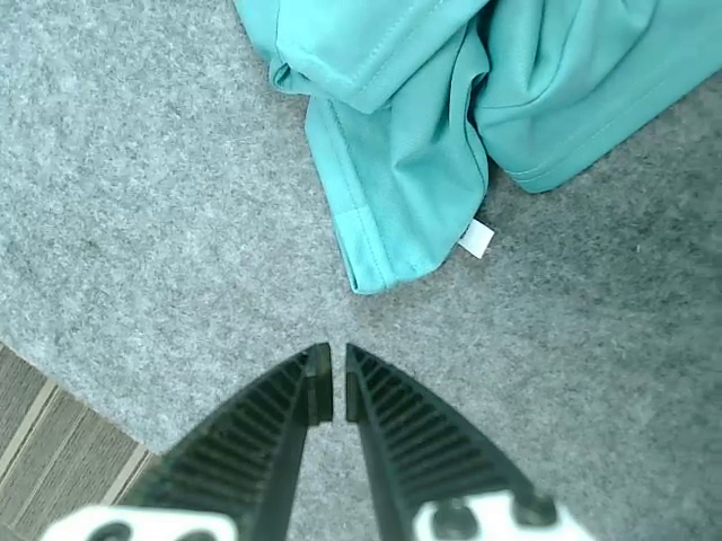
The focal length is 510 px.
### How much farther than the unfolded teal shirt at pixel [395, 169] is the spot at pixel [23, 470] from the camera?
88.0cm

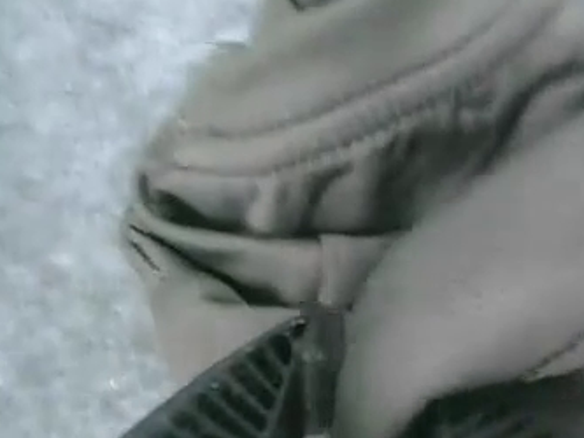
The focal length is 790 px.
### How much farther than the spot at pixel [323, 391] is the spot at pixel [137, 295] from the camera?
4.8cm

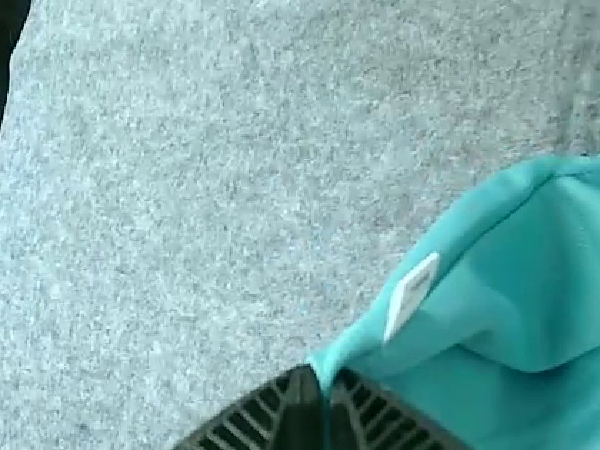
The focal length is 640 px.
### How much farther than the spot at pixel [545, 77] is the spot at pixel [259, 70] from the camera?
6.9cm

